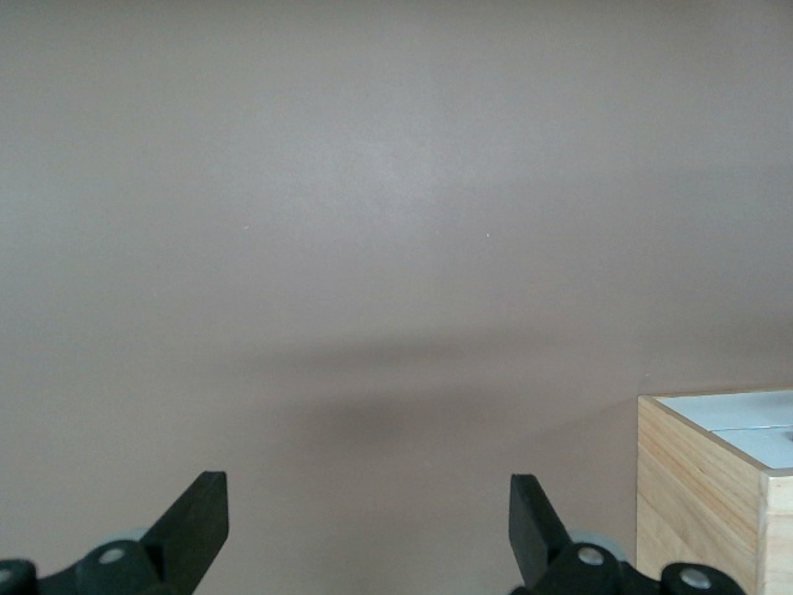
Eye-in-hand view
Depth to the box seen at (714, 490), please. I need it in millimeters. 443
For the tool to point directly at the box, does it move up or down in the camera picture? down
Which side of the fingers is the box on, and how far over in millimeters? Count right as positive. 302
